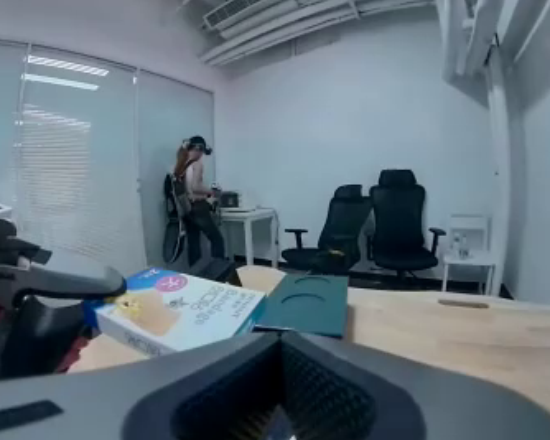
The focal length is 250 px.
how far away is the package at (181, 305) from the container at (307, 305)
0.27m
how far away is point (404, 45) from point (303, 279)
2.64m
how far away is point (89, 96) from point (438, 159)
3.35m
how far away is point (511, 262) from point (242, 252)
2.98m
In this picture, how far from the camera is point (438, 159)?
1.99m
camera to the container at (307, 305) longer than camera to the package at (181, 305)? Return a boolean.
true
